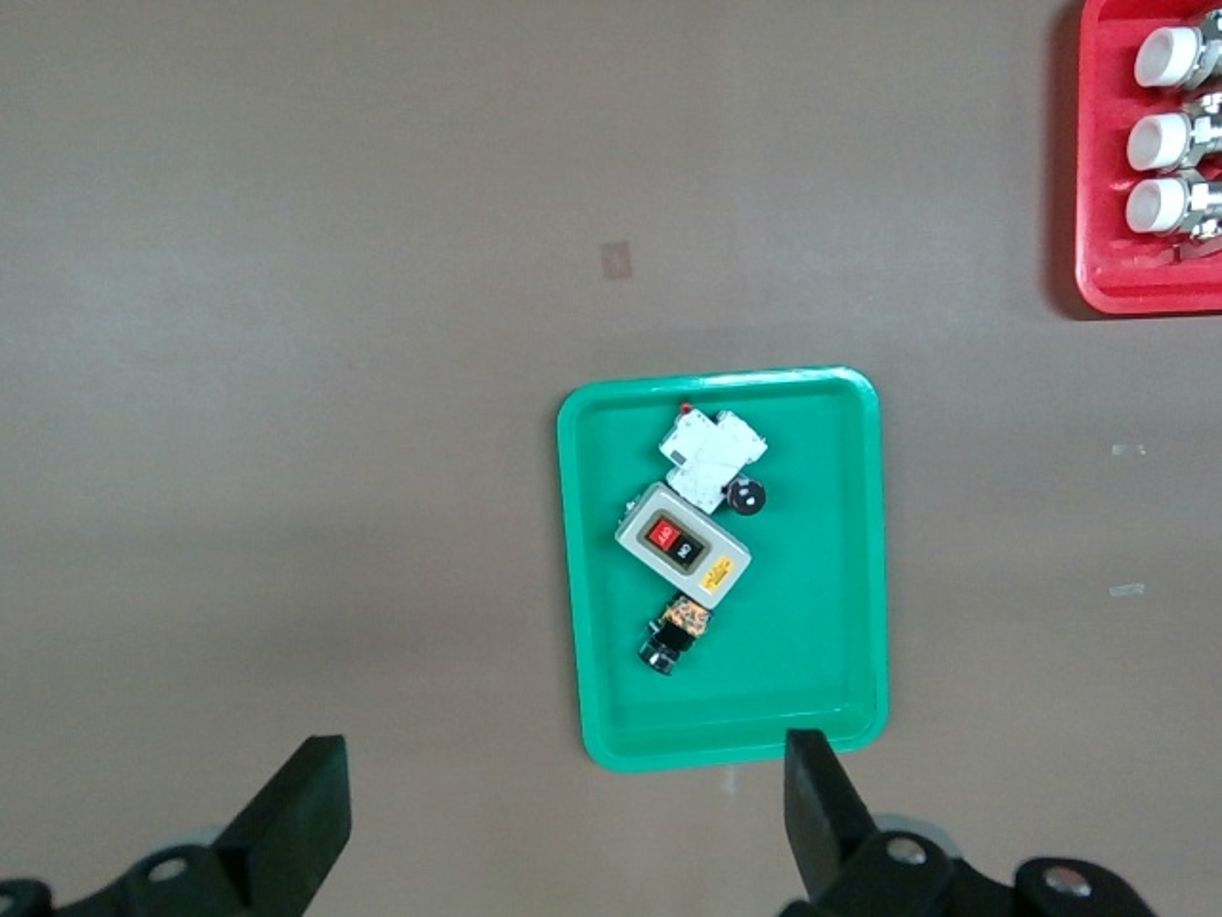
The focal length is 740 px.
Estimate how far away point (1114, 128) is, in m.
0.612
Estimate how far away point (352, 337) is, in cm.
60.8
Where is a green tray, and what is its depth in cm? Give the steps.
Position in the image: (791, 654)
Edge pixels: (714, 375), (743, 760)
Span in the image = sqrt((743 - 714)**2 + (760 - 375)**2) = 386 px
Actual span ~ 33.2 cm
Depth = focal length * actual span / span in the image = 740 * 33.2 / 386 = 63.6 cm
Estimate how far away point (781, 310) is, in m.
0.619
